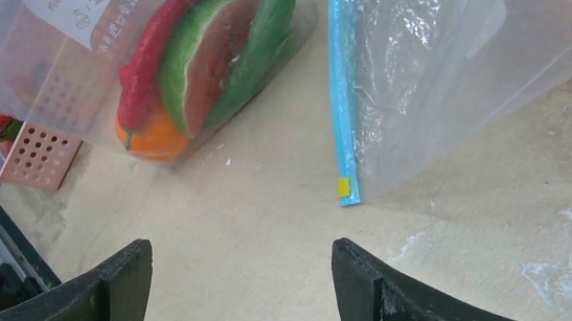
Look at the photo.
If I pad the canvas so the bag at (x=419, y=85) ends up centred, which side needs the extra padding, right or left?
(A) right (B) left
A

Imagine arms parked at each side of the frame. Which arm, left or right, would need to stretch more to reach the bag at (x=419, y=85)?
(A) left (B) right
A

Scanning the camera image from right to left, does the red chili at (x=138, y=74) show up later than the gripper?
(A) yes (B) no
A

